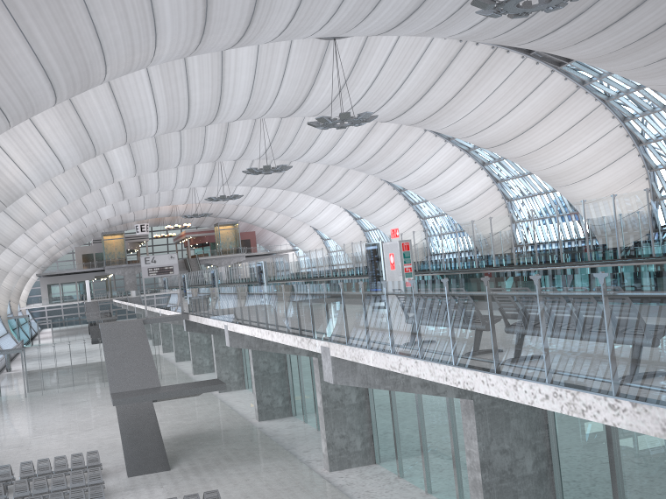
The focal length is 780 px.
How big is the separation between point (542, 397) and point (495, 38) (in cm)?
3396

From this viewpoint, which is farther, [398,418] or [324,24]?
[324,24]

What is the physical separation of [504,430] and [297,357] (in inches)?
713

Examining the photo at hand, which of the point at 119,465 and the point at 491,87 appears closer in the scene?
the point at 119,465

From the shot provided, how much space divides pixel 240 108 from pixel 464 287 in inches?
1656

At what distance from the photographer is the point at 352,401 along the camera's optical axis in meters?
24.7

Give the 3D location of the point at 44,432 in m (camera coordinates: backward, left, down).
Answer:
(-35.75, 13.50, 8.55)

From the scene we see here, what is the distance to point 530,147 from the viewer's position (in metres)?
56.0

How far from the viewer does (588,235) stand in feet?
54.9

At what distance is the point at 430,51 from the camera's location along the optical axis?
4726 cm

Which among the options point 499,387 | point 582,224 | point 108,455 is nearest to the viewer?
point 499,387

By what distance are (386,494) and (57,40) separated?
59.8 ft

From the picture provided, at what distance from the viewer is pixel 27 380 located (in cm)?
4886

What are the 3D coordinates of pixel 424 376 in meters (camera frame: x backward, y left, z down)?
(-10.25, -1.20, 1.68)

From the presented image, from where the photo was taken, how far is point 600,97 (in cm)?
5120

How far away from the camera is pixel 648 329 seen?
242 inches

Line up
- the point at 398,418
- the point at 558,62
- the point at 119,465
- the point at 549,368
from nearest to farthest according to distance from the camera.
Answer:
the point at 549,368, the point at 398,418, the point at 119,465, the point at 558,62

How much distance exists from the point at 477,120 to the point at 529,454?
41406 mm

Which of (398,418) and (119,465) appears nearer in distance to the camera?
(398,418)

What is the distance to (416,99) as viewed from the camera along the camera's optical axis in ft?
169

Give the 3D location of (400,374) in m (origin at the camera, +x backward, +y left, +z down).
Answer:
(-14.43, -1.24, 2.32)

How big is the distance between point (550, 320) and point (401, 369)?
386 cm

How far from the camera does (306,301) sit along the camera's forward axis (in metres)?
15.1
